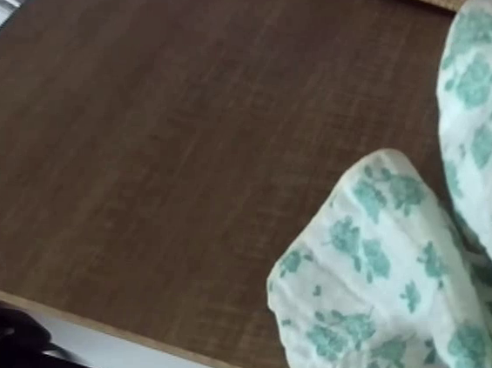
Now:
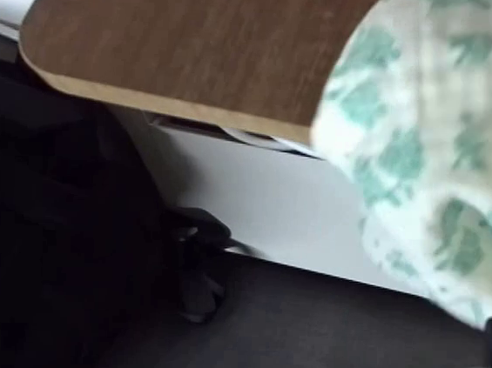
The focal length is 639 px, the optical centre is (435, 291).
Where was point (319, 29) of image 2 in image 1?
[97, 233]
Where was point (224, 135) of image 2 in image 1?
hidden
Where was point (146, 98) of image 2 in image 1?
out of view
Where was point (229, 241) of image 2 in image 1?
[48, 344]
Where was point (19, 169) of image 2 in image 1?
out of view
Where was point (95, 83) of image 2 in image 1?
out of view
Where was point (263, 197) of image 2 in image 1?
hidden
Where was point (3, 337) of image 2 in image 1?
out of view
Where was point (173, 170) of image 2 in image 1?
out of view
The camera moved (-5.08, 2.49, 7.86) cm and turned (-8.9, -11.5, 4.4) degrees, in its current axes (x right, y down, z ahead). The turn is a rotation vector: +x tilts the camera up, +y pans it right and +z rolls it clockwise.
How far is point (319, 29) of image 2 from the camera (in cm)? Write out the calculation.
In image 1: (97, 233)
Lens distortion: small
Without the rotation = (97, 233) rotated by (8.9, 11.5, -4.4) degrees = (235, 160)
Shift in y = 160 - 29 = 131 px
Pixels from centre = 160 - 291 = -131 px
Depth = (focal length * move down - pixels from centre * move ahead) / shift = (639 * 2.49 - (-131) * 7.86) / 131 = (1591.11 - (-1029.66)) / 131 = 2620.77 / 131 = 20.0 cm
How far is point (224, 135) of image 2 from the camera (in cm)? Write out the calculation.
In image 1: hidden, so can't triangulate
Depth ≈ 57.9 cm
